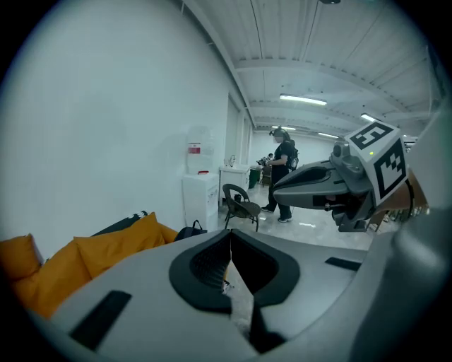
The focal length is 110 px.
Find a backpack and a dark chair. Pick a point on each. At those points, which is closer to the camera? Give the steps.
Backpack: pixel (191, 231), depth ≈ 57.7 cm
Dark chair: pixel (240, 205), depth ≈ 109.7 cm
Compare the depths: 57.7 < 109.7
Closer to the camera: backpack
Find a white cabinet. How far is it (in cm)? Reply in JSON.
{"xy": [200, 195], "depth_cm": 99.5}
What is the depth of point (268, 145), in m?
4.573
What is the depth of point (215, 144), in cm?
168.0
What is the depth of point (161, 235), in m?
0.615
